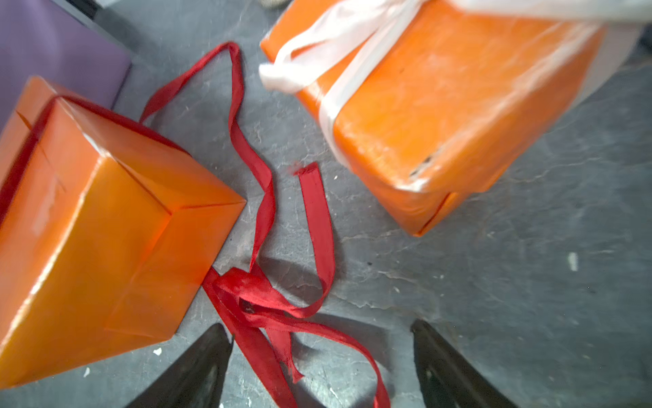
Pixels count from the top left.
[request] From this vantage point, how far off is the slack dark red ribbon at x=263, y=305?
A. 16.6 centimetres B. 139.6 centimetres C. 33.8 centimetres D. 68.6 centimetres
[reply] A
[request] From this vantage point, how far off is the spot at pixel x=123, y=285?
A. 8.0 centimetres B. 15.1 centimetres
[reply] B
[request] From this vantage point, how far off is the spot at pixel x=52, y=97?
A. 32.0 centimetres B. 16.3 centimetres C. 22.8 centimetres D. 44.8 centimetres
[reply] B
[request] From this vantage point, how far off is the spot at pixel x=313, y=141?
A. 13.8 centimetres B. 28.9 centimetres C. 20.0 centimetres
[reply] C
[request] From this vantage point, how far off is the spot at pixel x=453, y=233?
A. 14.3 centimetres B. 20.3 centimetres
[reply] A
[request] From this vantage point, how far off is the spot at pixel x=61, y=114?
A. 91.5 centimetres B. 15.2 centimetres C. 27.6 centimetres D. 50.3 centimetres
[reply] B
